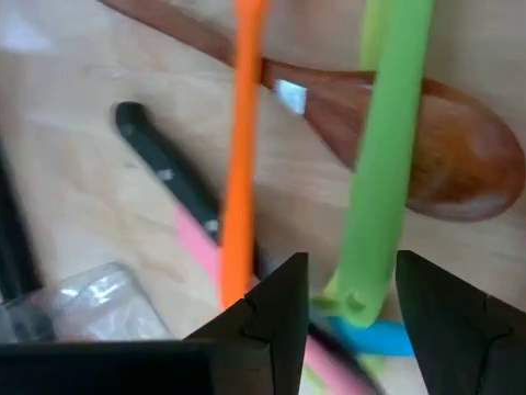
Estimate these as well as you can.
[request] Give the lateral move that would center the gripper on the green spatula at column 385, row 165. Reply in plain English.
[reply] Lining my fingers up with the green spatula at column 385, row 165 takes a sideways move of 1.0 centimeters to the right.
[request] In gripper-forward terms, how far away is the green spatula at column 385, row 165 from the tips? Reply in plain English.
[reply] The gripper's remaining advance to be level with the green spatula at column 385, row 165 is 0.6 centimeters.
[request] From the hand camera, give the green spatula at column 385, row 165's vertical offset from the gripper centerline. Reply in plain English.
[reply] In the end effector frame, the vertical misalignment between the approach axis and the green spatula at column 385, row 165 is 2.9 centimeters up.
